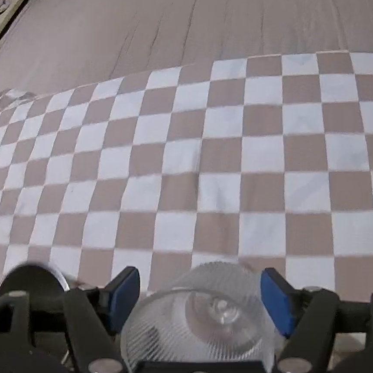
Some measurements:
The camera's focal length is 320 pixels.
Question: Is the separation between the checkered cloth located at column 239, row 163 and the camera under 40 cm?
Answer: Yes.

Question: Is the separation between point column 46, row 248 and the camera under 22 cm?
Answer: No.

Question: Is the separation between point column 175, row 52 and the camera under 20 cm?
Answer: No.

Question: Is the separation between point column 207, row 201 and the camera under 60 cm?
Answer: Yes.

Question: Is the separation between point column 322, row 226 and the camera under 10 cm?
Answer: No.

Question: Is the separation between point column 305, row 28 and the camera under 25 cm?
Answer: No.

